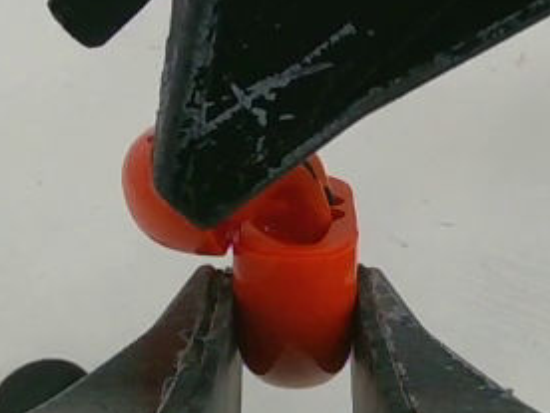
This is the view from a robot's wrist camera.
Give the depth of point (337, 402) relative to the camera. (in centimetres) A rough figure will do.
36 cm.
Report the depth value at point (475, 4). (in centimetres) A rough figure will do.
10 cm.
From this vantage point, how far off is point (477, 98) in centimetres? A rough figure will do.
52 cm.
Say the depth of point (122, 390). (in centimetres) A rough figure will do.
9 cm.
Does point (505, 350) fall at a range of less than 30 cm from the camera?
No.
What's the z-distance of point (176, 140) from the camera in centimetres? A rough figure will do.
10 cm.
depth of point (305, 240)
(in centimetres) A rough figure will do.
12 cm.
What is the Euclidean distance between point (122, 390) and point (475, 4) in centimetres? A rough figure will do.
7 cm.
